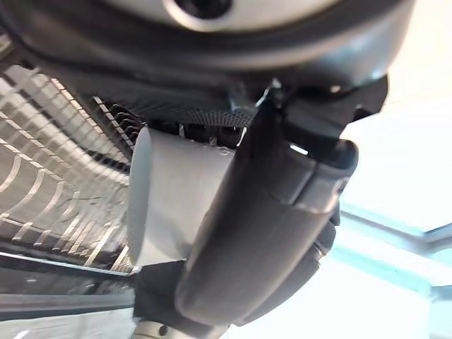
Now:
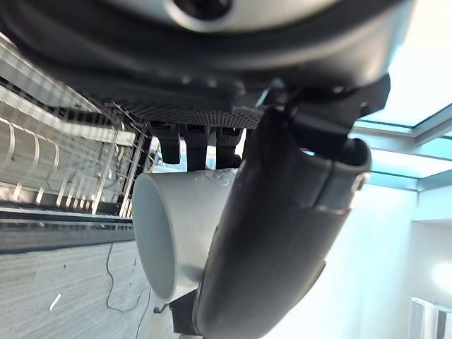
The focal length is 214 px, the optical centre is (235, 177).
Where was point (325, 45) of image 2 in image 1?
on the gripper
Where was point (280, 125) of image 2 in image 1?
on the gripper
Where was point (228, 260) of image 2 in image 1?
on the gripper
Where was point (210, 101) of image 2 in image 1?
on the gripper
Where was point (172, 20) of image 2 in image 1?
on the gripper
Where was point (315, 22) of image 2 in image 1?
on the gripper
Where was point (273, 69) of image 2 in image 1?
on the gripper
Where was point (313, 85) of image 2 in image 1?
on the gripper
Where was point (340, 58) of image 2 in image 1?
on the gripper
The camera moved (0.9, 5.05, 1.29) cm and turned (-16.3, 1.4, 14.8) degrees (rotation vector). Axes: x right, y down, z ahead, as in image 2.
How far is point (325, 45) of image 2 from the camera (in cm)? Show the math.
Same point in image 1: it moves with the camera, so can't triangulate
Depth ≈ 4.1 cm
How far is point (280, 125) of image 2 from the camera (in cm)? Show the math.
Same point in image 1: it moves with the camera, so can't triangulate
Depth ≈ 5.2 cm
